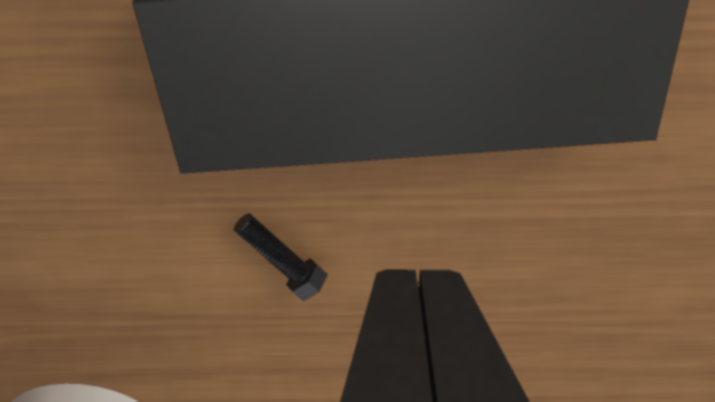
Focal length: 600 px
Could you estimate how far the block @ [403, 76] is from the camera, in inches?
7.1 inches
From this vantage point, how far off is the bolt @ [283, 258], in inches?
9.7 inches
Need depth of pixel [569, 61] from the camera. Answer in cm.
18.0 centimetres
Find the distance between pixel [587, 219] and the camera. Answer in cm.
25.3 centimetres
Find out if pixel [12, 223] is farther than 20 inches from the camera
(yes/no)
No
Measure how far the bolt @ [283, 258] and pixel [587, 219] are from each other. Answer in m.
0.128 metres
